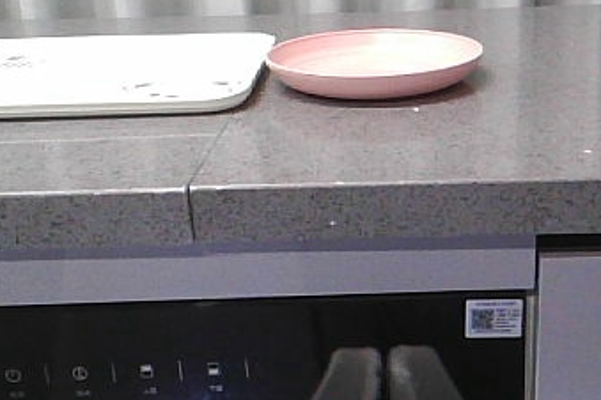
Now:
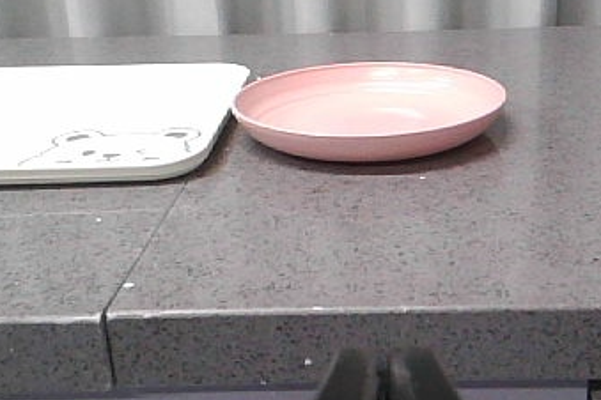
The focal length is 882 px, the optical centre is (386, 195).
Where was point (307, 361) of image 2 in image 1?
[332, 222]
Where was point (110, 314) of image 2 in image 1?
[192, 187]
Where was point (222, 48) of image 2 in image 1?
[249, 24]
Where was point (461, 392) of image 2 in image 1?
[443, 249]
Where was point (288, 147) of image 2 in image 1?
[311, 88]
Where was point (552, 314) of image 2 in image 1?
[507, 185]
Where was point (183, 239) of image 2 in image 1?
[237, 147]
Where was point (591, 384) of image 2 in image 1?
[537, 243]
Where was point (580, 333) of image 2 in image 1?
[527, 200]
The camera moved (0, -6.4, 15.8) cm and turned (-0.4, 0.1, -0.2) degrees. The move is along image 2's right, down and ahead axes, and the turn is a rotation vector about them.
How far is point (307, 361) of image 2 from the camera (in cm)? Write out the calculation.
Match in image 1: (332, 222)
Lens distortion: small
With the camera's turn undone = (332, 222) rotated by (0.4, -0.1, 0.2) degrees = (330, 216)
Shift in y = 216 − 361 = -145 px
Pixels from centre = 216 − 195 = 21 px
Depth = (focal length × move down − pixels from centre × move ahead) ÷ shift = (882 × (-6.4) − 21 × 15.8) ÷ (-145) = (-5644.8 − 331.8) ÷ (-145) = -5976.6 ÷ (-145) = 41.2 cm
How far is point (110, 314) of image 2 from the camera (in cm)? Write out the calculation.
Match in image 1: (192, 187)
Lens distortion: small
With the camera's turn undone = (192, 187) rotated by (0.4, -0.1, 0.2) degrees = (190, 180)
Shift in y = 180 − 314 = -134 px
Pixels from centre = 180 − 195 = -15 px
Depth = (focal length × move down − pixels from centre × move ahead) ÷ shift = (882 × (-6.4) − (-15) × 15.8) ÷ (-134) = (-5644.8 − (-237)) ÷ (-134) = -5407.8 ÷ (-134) = 40.4 cm
